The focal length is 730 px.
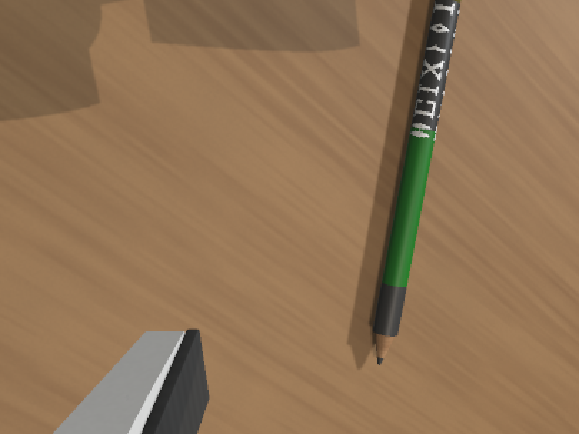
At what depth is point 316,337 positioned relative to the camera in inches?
9.57

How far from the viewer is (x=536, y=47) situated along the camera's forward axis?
0.820 feet

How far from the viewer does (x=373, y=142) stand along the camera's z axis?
0.237m

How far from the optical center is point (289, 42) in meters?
0.223

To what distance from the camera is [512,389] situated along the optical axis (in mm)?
272

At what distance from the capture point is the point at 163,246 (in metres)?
0.223

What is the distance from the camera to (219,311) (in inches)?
9.12

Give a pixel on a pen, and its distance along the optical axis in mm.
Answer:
[419,153], 234 mm
